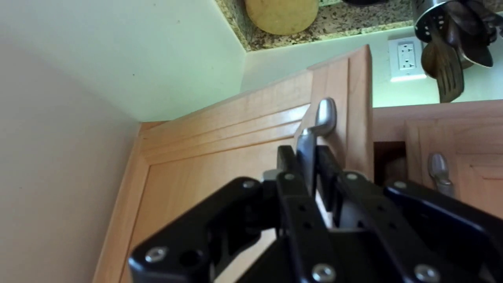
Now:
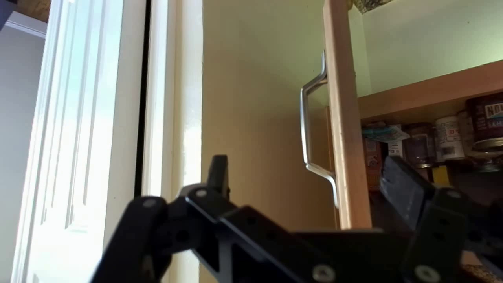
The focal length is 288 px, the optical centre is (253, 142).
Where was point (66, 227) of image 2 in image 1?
out of view
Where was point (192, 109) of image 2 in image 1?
out of view
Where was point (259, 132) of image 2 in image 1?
out of view
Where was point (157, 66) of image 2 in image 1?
out of view
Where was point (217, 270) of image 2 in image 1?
on the gripper
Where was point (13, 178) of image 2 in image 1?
out of view
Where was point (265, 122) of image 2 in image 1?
out of view
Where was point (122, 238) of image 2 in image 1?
on the gripper
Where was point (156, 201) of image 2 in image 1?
on the gripper
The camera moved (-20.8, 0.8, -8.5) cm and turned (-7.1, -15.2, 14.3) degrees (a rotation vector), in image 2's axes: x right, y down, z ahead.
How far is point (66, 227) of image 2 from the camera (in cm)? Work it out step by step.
Match in image 1: out of view, so can't triangulate
Depth by eye: about 48.7 cm
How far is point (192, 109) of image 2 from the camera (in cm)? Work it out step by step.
Match in image 1: out of view, so can't triangulate
Depth by eye: about 34.3 cm
